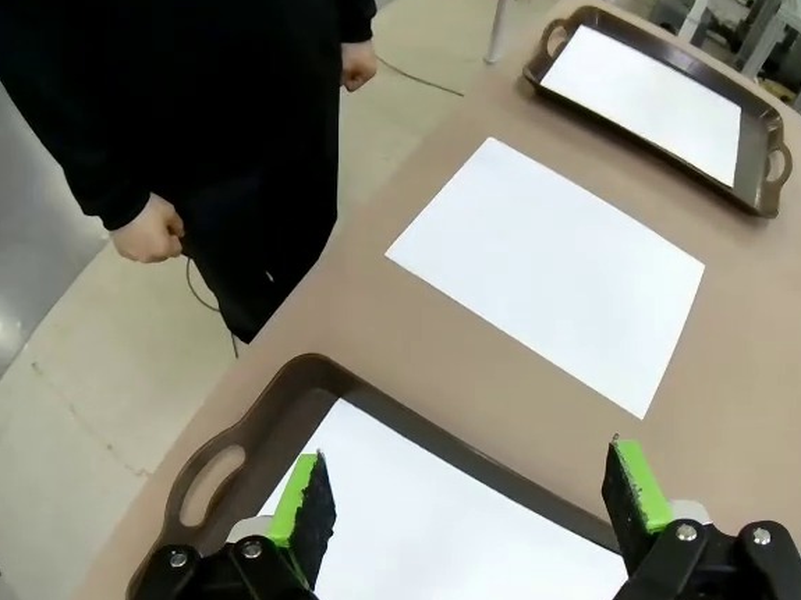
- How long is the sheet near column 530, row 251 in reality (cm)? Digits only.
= 29.8
